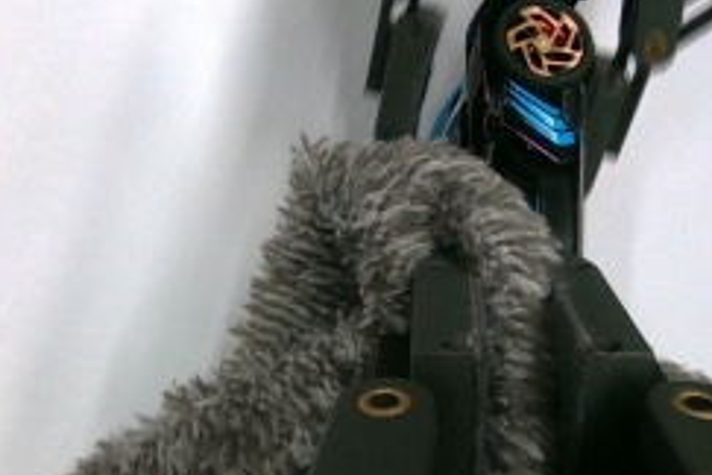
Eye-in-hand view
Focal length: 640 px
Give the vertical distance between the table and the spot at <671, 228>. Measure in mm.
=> 0 millimeters
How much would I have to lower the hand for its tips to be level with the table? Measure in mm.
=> 70 millimeters
